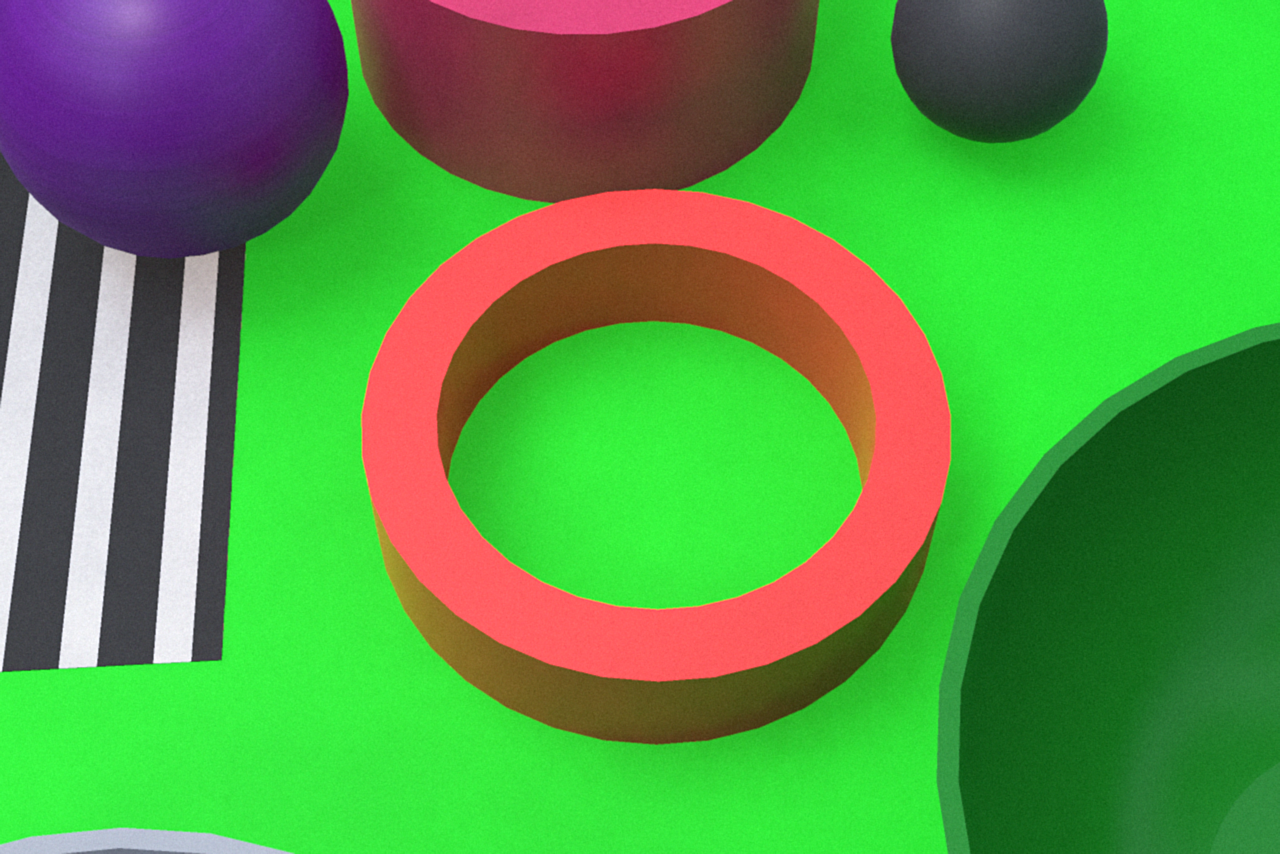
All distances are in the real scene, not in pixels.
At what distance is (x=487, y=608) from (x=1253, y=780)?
130 mm

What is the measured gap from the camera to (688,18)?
365 millimetres

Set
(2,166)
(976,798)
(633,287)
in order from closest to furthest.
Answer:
(976,798)
(633,287)
(2,166)

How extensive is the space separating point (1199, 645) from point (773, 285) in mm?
98

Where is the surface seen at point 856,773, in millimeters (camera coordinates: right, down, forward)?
(36, 58, 334)

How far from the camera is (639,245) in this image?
1.201 feet

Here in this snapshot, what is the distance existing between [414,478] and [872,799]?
0.094 m

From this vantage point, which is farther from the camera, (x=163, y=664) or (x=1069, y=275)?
(x=1069, y=275)

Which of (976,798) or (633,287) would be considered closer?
(976,798)

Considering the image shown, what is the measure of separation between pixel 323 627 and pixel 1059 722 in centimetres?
12.7

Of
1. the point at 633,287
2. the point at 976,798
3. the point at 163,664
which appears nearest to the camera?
the point at 976,798

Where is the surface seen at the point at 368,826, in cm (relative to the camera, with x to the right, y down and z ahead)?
(-4.5, 6.6, 32.8)

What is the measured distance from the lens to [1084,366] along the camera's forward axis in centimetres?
38.1

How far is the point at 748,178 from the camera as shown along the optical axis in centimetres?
40.6

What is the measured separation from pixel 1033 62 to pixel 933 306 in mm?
50

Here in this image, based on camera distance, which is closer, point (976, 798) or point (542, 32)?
point (976, 798)

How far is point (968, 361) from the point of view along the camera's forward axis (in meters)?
0.381

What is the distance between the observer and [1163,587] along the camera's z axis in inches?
12.93

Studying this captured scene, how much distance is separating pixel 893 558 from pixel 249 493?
11.9cm

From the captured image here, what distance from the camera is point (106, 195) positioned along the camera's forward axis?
13.86 inches

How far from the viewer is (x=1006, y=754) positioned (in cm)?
30.2

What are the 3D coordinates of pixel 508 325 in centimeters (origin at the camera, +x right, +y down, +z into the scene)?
(-2.4, -1.9, 36.8)

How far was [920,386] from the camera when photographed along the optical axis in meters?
0.349
